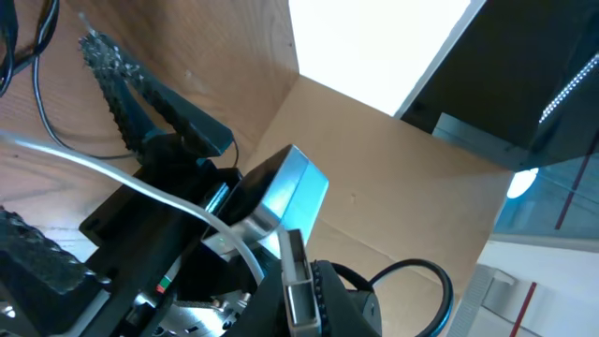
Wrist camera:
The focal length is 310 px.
The spot at pixel <542, 18> further away than the spot at pixel <482, 283>?

Nope

What distance separates the spot at pixel <388, 288> from the camera? Tell me briefly.

I'd say 91.8 centimetres.

checking depth order, the spot at pixel <466, 277> or the spot at pixel <501, 285> nearer the camera? Tell me briefly.

The spot at pixel <466, 277> is in front.

Depth of the spot at pixel <247, 52> from the viewer? Tell me briefly.

About 65.5 centimetres from the camera.

Please report the distance between the lens and the spot at pixel <351, 204>. Tell me briefly.

It's roughly 97.3 centimetres from the lens.

